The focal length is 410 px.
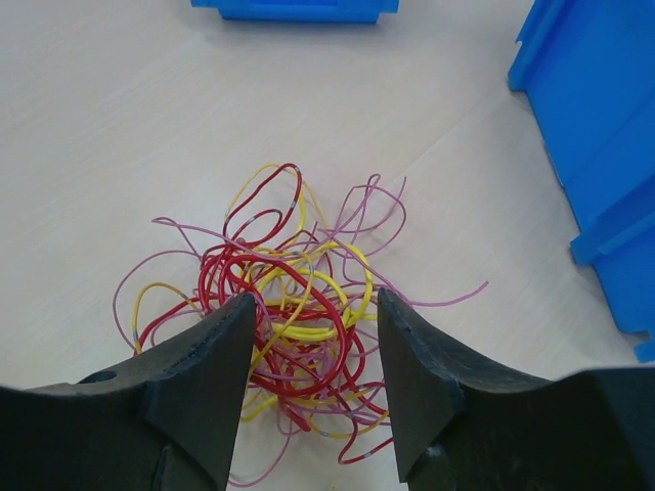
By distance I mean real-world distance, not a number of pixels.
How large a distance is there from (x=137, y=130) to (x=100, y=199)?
0.057 meters

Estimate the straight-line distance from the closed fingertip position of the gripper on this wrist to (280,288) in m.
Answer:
0.071

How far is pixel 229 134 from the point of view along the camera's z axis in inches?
10.94

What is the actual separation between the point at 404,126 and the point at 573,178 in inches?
4.37

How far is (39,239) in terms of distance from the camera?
0.247 metres

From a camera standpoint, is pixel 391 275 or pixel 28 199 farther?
pixel 28 199

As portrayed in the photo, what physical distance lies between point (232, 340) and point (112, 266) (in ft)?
0.546

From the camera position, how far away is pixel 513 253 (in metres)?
0.242

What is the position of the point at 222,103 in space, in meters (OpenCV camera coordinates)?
(-0.077, -0.104, 0.289)

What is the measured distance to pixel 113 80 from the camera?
29.9 centimetres

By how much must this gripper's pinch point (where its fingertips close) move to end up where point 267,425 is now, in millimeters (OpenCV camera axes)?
(-26, 71, 56)

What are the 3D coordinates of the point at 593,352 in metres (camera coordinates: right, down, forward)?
(0.144, 0.057, 0.218)

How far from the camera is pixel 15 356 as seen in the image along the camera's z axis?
0.219 m

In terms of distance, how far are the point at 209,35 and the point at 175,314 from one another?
0.739ft

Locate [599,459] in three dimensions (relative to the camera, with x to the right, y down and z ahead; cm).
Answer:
(2.1, 1.7, 3.2)

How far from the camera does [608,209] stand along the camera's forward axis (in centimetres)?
20.0

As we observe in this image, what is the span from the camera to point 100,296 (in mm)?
233

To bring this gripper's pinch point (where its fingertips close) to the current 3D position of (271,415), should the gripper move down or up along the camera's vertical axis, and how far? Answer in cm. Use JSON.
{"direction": "down", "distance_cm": 6.7}

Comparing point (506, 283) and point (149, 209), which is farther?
point (149, 209)

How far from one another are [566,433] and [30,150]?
339 mm

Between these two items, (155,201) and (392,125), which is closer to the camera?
(155,201)

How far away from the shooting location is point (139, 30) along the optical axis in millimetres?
319

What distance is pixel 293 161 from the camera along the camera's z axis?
269mm

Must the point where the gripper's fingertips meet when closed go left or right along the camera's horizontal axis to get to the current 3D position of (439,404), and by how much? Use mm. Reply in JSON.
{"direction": "right", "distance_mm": 23}

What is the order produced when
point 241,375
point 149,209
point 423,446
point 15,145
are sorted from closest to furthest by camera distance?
point 423,446, point 241,375, point 149,209, point 15,145

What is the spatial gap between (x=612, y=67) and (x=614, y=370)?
229 millimetres

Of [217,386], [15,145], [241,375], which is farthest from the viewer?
[15,145]
